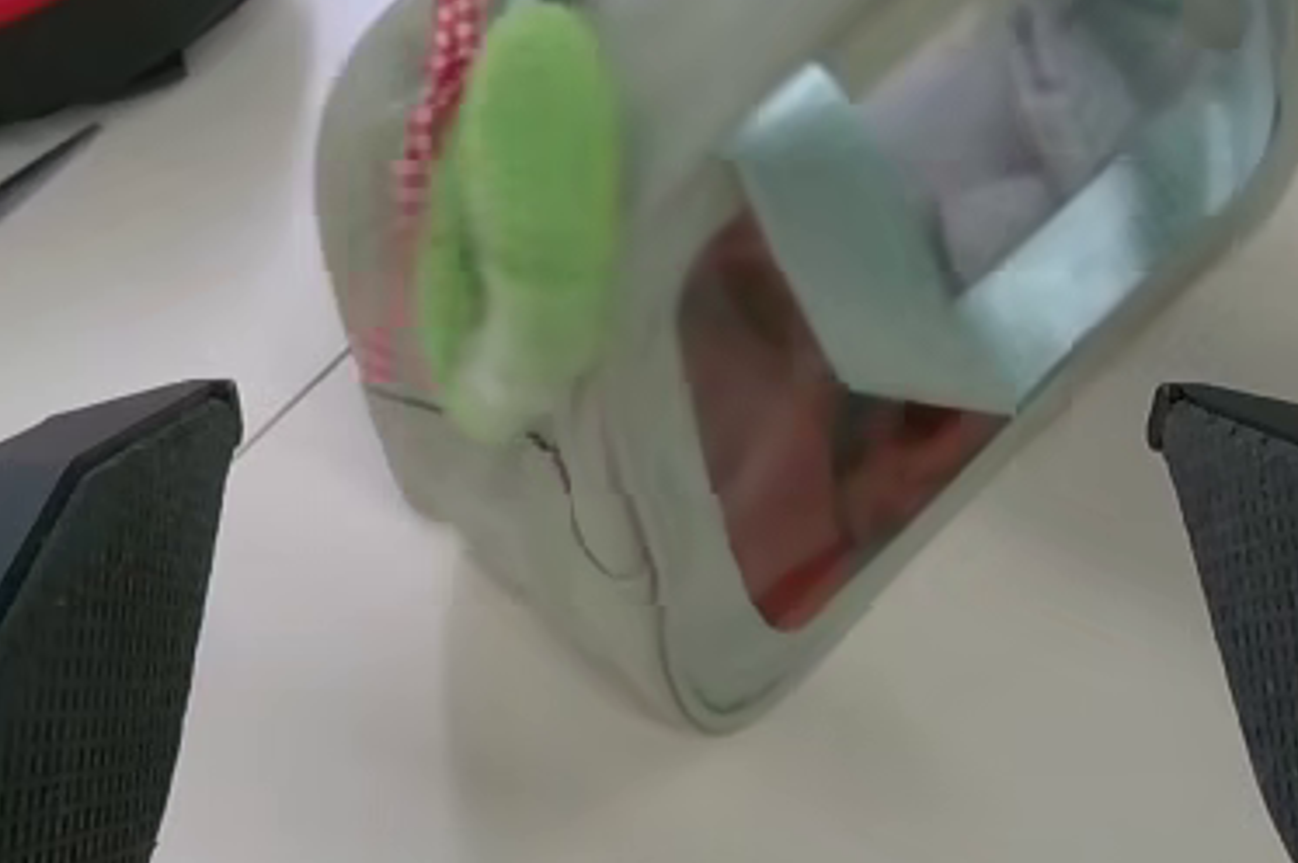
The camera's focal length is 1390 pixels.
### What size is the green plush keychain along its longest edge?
About 0.067 meters

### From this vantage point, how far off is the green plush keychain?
About 0.190 meters

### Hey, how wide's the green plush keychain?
About 0.028 meters

